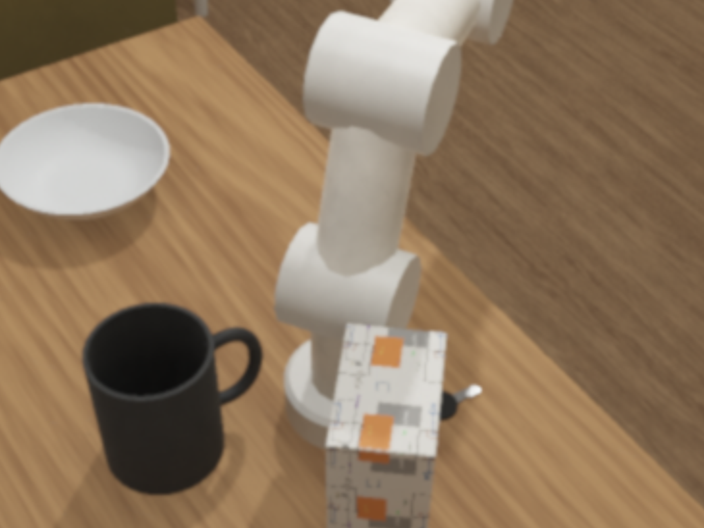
How far into the scene is the bowl at <81, 160>, counting from the camera?
40.0 inches
Is it the mug at <172, 422> or the box at <382, 455> that's closer to the camera?
the box
How far into the scene is the point at <612, 305>, counting from the camera?
75.7 inches
What distance separates the point at <259, 290> from the camera?
36.0 inches
Next, the distance between the bowl at <81, 160> and the box at <382, 455>.
19.6 inches
Next, the distance between the point at <591, 330> and the mug at <172, 422>.
49.6 inches
Would you say the point at <591, 330> sits under 60 inches away from the camera?
nope
Which of the point at <365, 145> and the point at <485, 490> is the camera farther from?
the point at <485, 490>
